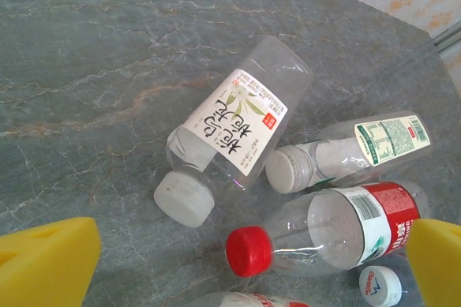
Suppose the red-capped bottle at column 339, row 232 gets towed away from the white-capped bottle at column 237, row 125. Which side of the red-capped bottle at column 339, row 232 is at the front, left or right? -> right
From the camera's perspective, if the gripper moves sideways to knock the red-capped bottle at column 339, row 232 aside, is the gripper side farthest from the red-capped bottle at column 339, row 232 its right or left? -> left
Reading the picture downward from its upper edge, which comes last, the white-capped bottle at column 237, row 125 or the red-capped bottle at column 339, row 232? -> the red-capped bottle
